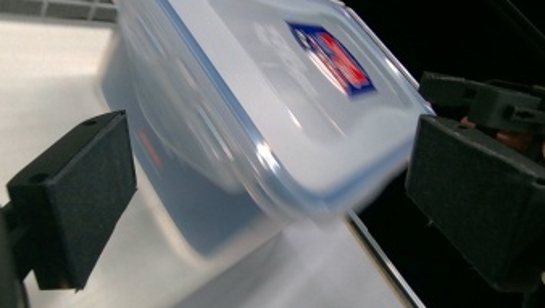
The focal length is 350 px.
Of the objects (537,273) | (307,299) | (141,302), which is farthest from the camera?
(307,299)

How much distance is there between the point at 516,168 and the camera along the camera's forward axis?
0.251ft

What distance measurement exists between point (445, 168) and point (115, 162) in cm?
8.7

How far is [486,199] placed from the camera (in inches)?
3.28

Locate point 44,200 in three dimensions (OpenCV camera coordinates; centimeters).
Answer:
(-4.5, 0.9, 6.5)

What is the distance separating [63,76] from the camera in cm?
39.5

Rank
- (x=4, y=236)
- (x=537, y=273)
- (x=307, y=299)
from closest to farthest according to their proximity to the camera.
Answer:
1. (x=4, y=236)
2. (x=537, y=273)
3. (x=307, y=299)

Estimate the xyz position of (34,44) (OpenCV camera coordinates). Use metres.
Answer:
(-0.285, -0.132, 0.394)

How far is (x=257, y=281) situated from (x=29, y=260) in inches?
14.70

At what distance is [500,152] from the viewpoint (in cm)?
8.2

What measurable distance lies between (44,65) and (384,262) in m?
0.576

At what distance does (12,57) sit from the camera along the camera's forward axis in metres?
0.364

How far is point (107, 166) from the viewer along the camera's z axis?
86 millimetres

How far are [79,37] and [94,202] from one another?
0.456m

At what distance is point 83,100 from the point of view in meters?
0.394

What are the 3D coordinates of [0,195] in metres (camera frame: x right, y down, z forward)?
(-0.233, 0.036, 0.284)

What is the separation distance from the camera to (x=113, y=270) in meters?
0.313

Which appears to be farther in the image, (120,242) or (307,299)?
(307,299)

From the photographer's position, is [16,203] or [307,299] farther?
[307,299]

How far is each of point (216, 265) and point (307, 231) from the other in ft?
0.573

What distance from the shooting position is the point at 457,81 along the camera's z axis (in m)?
0.286
